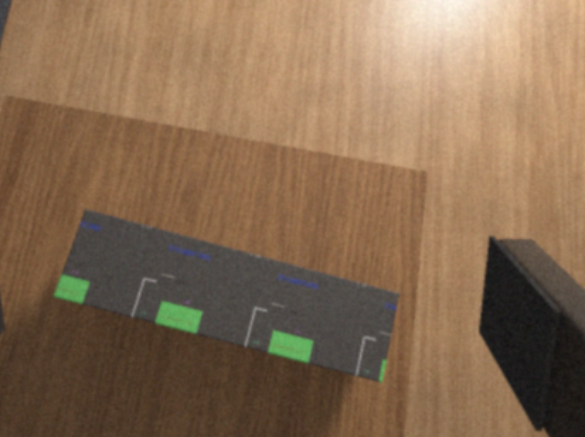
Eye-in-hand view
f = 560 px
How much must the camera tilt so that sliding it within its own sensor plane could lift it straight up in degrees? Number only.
78
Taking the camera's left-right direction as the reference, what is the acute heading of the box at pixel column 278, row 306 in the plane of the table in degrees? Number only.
14
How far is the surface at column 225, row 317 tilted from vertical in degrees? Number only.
90
